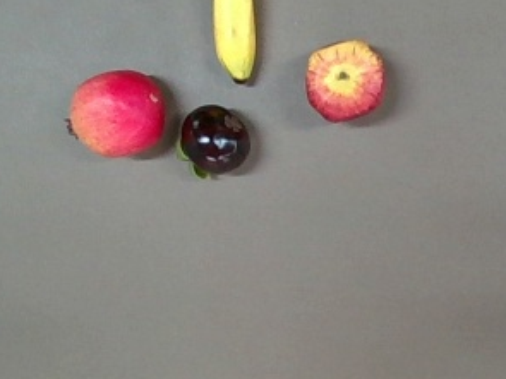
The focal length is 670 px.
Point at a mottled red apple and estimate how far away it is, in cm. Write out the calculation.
Pixel: (117, 110)
Edge pixels: (69, 114), (165, 114)
Span in pixels = 165 − 69 = 96 px
Real span ≈ 7.9 cm
Distance from the camera = focal length × real span ÷ span in pixels = 670 × 7.9 ÷ 96 = 55.1 cm
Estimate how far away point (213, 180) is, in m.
0.628
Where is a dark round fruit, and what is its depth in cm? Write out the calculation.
Pixel: (213, 141)
Edge pixels: (193, 113), (237, 167)
Span in pixels = √((237 − 193)² + (167 − 113)²) = 70 px
Real span ≈ 6.0 cm
Distance from the camera = focal length × real span ÷ span in pixels = 670 × 6.0 ÷ 70 = 57.4 cm
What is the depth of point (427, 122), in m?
0.608
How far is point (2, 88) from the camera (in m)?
0.622
